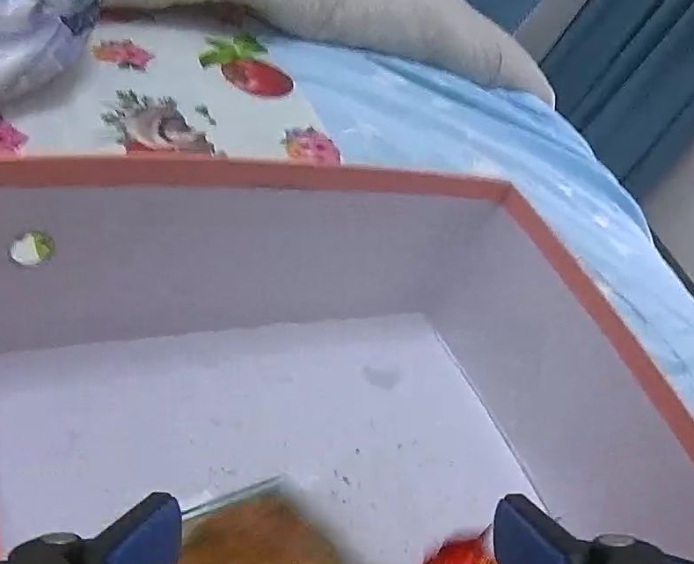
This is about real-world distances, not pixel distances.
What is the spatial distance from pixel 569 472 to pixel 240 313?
0.203 m

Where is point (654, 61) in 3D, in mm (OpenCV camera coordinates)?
(990, -738, 1891)

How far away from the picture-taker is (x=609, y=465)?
32.3cm

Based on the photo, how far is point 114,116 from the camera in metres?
0.445

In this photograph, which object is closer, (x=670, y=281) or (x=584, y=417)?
(x=584, y=417)

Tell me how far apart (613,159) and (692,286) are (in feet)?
1.692

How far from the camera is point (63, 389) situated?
0.940ft

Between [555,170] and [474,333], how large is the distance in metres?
0.406

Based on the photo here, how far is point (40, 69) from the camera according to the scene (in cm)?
39.0

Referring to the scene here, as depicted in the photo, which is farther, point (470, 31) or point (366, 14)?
point (470, 31)

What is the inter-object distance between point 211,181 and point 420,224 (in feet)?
0.434

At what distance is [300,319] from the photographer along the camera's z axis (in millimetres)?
379

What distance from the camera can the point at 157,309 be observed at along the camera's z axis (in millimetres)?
316

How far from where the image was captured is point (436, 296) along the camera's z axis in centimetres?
42.0

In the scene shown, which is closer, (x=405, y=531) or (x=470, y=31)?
(x=405, y=531)

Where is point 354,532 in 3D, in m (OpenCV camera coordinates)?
(0.004, 0.120, 0.301)

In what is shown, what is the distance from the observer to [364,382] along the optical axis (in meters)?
0.374

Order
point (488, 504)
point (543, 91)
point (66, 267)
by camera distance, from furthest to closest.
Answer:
1. point (543, 91)
2. point (488, 504)
3. point (66, 267)

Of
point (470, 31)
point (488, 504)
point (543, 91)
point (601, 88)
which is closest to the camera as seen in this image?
point (488, 504)

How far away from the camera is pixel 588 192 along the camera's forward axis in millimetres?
751

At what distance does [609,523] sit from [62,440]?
0.284 meters

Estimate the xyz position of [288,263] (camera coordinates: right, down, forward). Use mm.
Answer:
(-30, -10, 337)

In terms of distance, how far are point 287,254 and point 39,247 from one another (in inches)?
4.93
